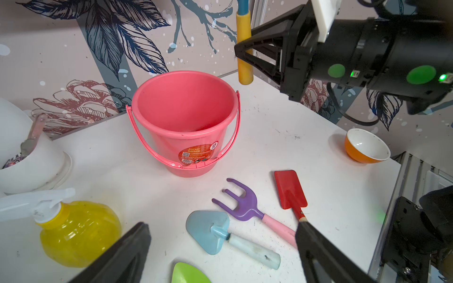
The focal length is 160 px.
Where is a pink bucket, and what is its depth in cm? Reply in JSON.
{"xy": [186, 105], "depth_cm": 44.4}
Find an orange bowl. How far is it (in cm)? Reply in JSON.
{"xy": [370, 149], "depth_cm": 49.8}
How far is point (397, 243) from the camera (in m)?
0.346
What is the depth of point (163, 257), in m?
0.300
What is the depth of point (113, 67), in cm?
49.6
